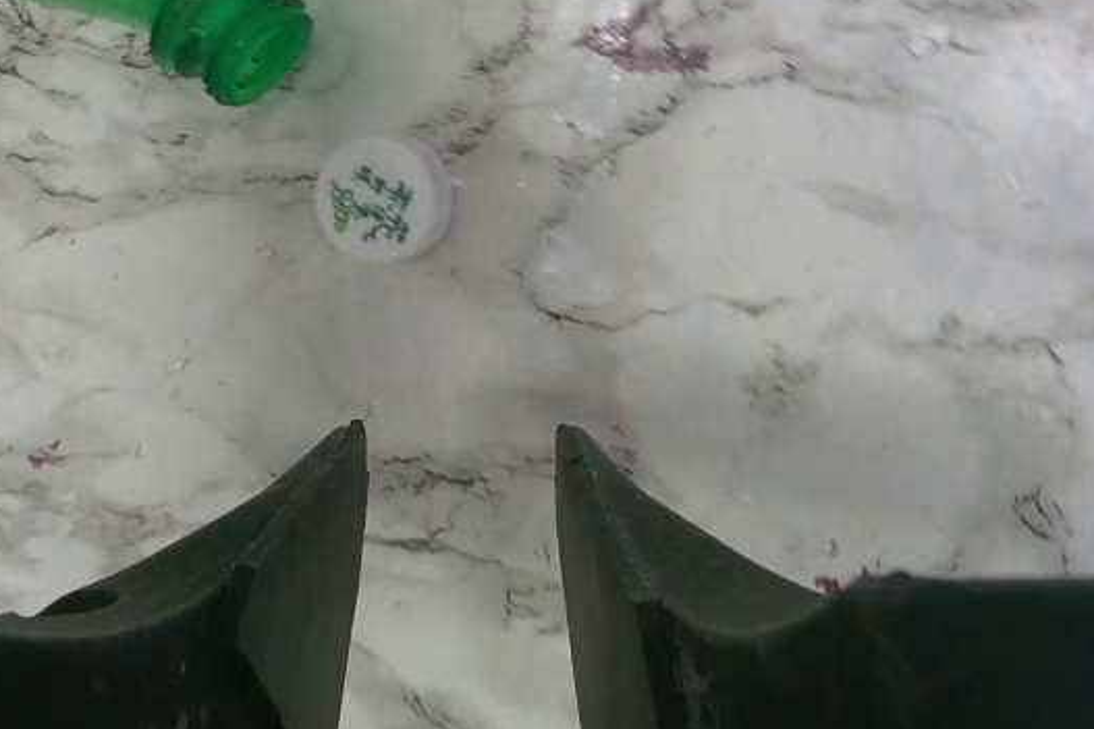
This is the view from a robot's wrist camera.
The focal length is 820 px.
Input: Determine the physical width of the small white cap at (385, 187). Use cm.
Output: About 3.2 cm
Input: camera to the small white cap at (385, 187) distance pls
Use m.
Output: About 0.184 m
